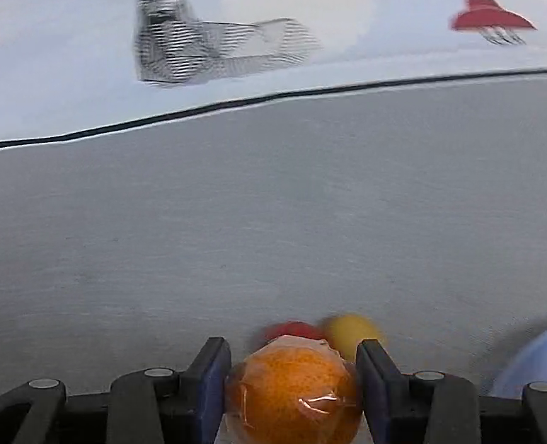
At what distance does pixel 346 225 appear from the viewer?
11.11 inches

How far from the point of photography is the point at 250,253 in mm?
272

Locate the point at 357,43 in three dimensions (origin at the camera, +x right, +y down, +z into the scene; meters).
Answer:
(0.058, -0.125, 0.352)

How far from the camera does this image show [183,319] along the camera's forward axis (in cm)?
25.1

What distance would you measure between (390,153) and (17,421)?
10.37 inches

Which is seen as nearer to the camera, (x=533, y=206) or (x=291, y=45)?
(x=533, y=206)

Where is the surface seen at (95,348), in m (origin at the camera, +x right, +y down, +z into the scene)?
(-0.087, 0.061, 0.241)

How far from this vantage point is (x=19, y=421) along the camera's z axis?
84mm

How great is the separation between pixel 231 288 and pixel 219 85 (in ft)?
0.448

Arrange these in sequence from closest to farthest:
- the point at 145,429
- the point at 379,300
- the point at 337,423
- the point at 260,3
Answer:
the point at 145,429, the point at 337,423, the point at 379,300, the point at 260,3

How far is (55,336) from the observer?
24.1 cm

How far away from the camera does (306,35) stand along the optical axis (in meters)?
0.354

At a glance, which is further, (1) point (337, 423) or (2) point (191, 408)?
(1) point (337, 423)

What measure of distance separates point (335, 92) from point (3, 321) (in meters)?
0.238

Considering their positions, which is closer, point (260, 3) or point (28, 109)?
point (28, 109)

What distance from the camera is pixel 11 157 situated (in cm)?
28.8

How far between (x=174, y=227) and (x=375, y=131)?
134 mm

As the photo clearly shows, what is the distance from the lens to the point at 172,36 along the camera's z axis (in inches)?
13.72

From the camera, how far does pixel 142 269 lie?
26.3 cm

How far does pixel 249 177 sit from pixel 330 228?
5.4cm

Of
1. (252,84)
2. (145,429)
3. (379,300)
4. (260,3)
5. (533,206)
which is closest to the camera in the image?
(145,429)

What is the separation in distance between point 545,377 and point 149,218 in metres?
0.222

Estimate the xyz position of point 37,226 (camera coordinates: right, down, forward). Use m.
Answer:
(-0.129, 0.002, 0.268)
